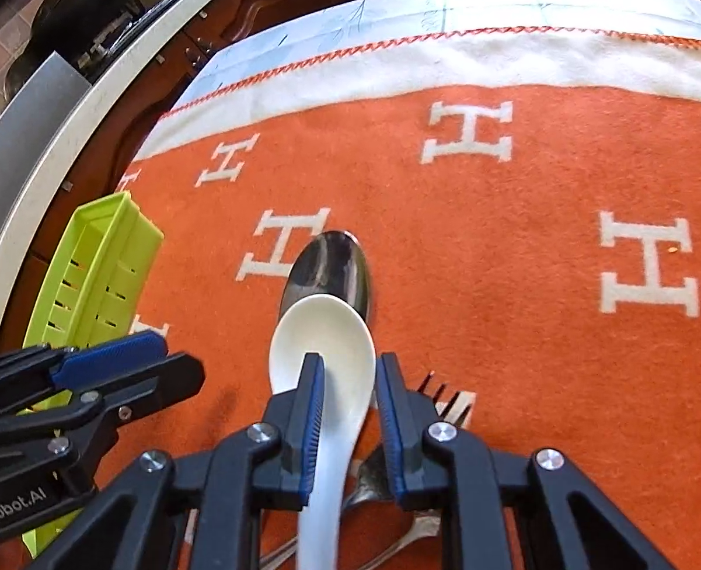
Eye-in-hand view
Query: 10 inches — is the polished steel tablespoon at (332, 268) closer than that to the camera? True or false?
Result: true
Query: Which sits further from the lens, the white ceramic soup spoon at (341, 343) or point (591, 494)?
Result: the white ceramic soup spoon at (341, 343)
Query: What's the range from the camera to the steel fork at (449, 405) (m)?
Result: 0.119 metres
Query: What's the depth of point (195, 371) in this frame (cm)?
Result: 12.8 centimetres
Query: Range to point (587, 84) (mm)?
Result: 143 millimetres
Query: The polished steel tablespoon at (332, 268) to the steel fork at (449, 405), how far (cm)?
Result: 6.6 centimetres
